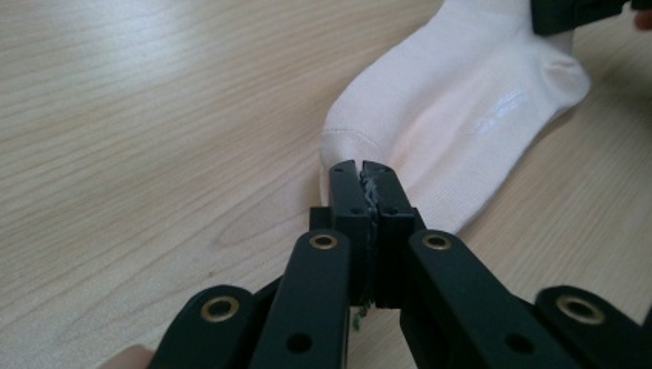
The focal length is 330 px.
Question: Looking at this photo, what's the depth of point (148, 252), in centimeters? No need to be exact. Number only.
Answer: 11

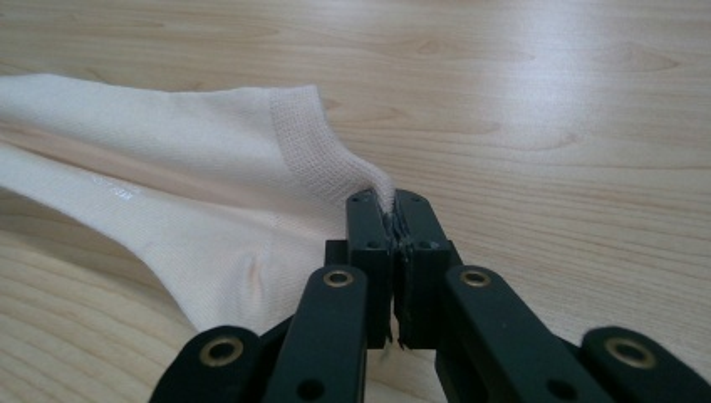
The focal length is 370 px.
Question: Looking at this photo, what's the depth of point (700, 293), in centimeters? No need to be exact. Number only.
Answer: 12

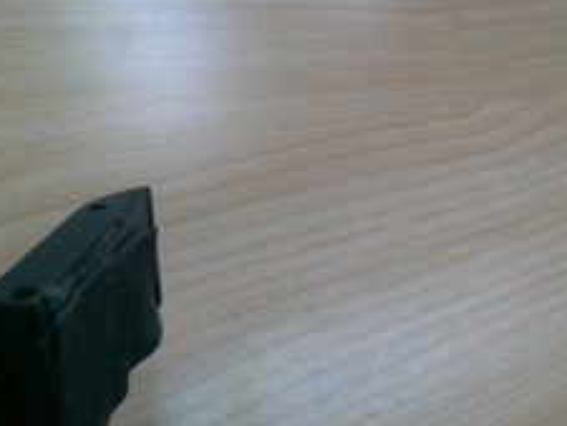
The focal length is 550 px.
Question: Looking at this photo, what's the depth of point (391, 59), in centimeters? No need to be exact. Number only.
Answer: 21

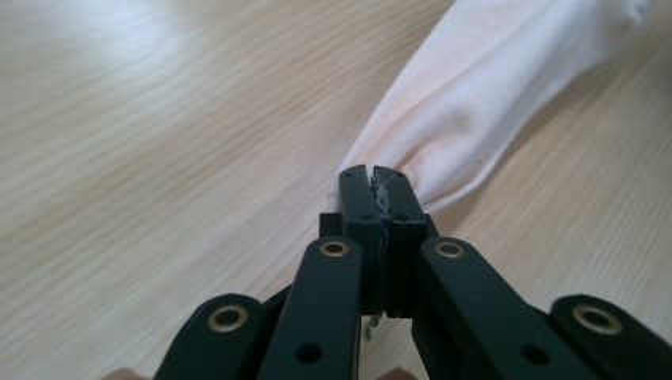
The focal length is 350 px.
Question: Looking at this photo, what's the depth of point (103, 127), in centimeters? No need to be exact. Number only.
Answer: 14

